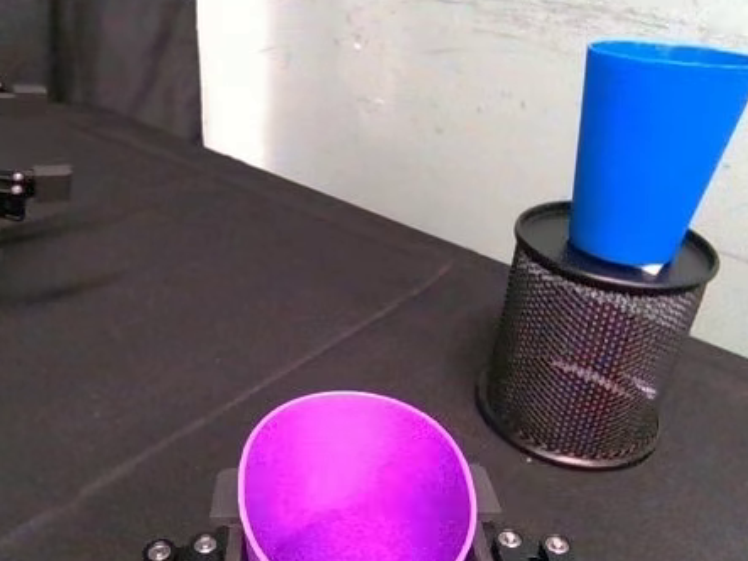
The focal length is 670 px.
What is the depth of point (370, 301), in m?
0.431
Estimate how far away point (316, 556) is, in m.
0.178
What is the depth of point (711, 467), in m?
0.306
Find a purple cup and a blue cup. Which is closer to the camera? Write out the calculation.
Purple cup: at (355, 487), depth ≈ 17.3 cm
Blue cup: at (662, 107), depth ≈ 23.7 cm
Compare the depths: 17.3 < 23.7
Answer: purple cup
